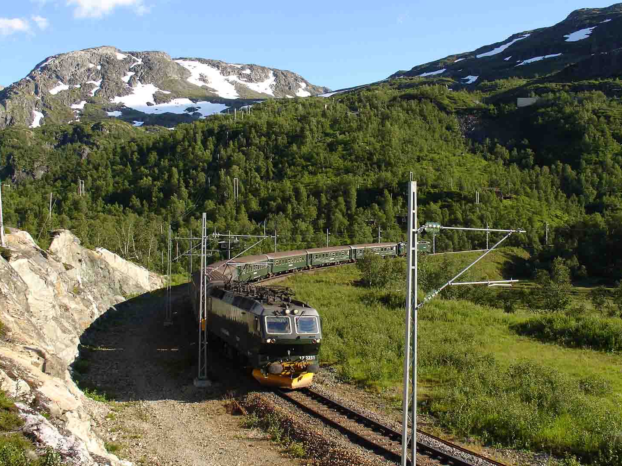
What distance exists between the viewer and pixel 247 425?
52.2 feet

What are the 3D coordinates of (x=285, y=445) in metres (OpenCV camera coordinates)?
(-0.72, 5.99, 14.25)

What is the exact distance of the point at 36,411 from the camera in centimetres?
1137

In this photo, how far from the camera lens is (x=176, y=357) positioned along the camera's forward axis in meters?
25.5

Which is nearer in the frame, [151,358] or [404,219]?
[404,219]

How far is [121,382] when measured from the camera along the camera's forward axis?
2086cm

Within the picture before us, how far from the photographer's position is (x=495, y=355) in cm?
2419

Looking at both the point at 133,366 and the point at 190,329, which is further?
the point at 190,329

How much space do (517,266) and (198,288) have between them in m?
55.8

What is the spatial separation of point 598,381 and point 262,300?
13.1 meters

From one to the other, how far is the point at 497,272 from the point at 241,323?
5645cm

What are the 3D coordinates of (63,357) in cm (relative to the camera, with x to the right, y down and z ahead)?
(-1081, 542, 2201)

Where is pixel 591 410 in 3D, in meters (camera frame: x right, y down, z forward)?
(8.73, 5.55, 15.85)

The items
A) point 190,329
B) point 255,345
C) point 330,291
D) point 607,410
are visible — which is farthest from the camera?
point 330,291

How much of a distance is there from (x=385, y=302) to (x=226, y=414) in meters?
21.8

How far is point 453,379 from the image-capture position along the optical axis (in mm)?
19943

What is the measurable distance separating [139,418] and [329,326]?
14.2 m

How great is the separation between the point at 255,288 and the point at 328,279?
27372 millimetres

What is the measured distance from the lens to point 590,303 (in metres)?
48.0

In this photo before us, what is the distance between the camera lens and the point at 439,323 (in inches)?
1220

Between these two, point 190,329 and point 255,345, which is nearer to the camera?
point 255,345

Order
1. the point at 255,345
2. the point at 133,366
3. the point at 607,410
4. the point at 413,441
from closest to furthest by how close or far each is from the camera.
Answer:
the point at 413,441
the point at 607,410
the point at 255,345
the point at 133,366

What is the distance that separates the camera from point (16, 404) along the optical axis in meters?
11.1
